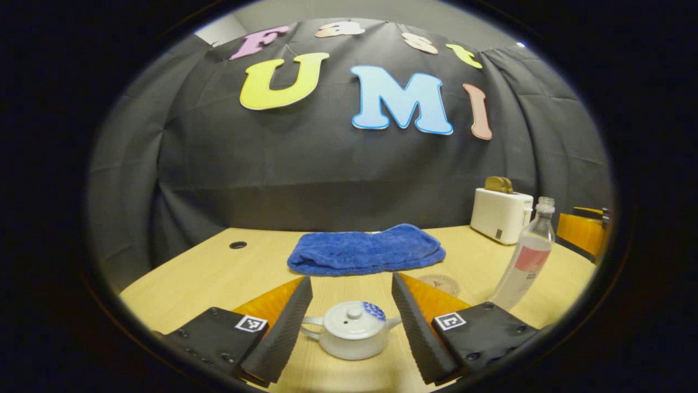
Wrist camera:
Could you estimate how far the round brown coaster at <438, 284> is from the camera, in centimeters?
26

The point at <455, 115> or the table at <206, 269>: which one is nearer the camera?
table at <206, 269>

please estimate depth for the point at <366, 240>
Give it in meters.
0.44

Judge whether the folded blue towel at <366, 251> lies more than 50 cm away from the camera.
no

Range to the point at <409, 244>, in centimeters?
40

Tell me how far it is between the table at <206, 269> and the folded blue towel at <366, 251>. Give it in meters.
0.39

